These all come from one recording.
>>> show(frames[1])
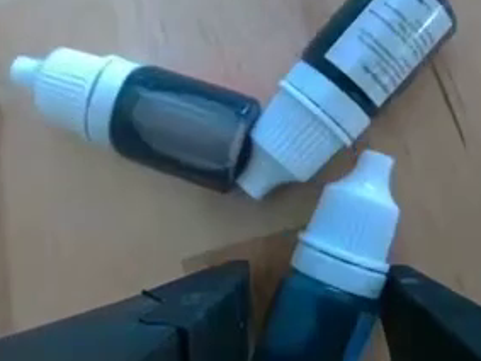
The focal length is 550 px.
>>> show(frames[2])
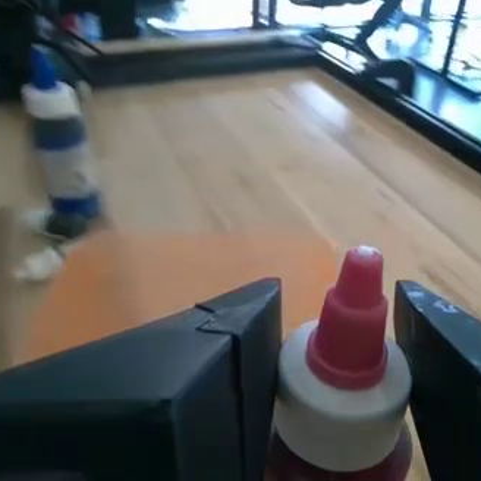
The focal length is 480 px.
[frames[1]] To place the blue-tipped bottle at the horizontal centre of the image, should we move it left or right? Left
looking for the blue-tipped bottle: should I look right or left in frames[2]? Left
